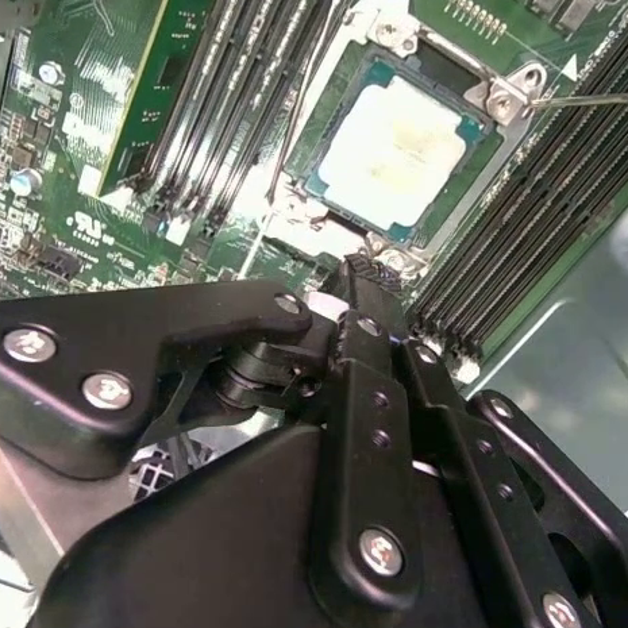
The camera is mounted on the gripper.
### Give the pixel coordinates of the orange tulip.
I don't see an orange tulip.

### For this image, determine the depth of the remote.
No remote in view, so I can't say.

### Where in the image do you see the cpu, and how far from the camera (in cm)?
x=393, y=146, 19.1 centimetres

